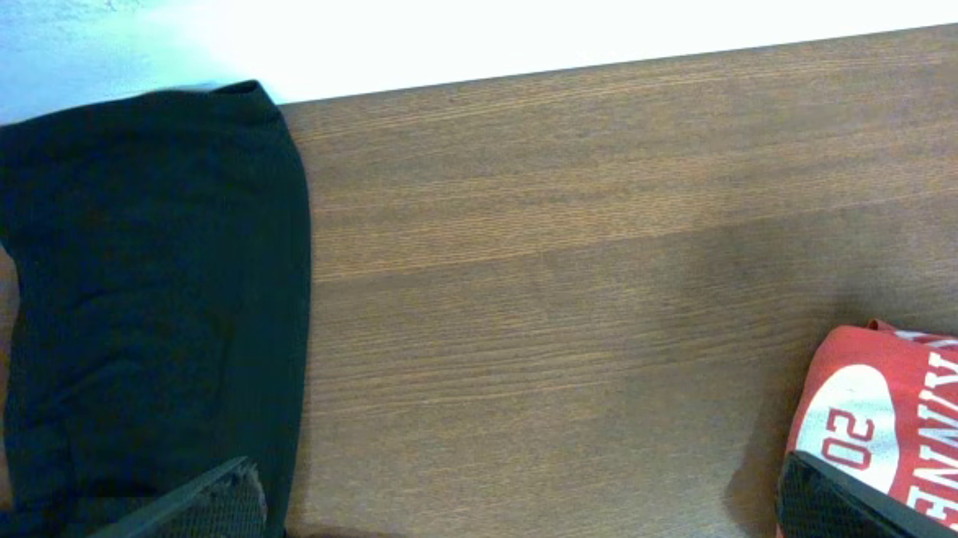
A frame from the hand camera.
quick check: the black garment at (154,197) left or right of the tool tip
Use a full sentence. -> The side of the gripper that the black garment at (154,197) is on is the left.
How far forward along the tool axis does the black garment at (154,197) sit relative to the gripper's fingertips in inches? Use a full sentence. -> Moving straight along its axis, the tool tip reaches the level of the black garment at (154,197) after 12.5 inches.
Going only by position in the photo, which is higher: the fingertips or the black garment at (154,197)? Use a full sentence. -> In the photo, the black garment at (154,197) appears higher than the fingertips.
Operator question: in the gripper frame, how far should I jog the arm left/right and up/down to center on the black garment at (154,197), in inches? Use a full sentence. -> The in-plane displacement from the gripper axis to the black garment at (154,197) amounts to 11.0 inches to the left and 1.4 inches down.
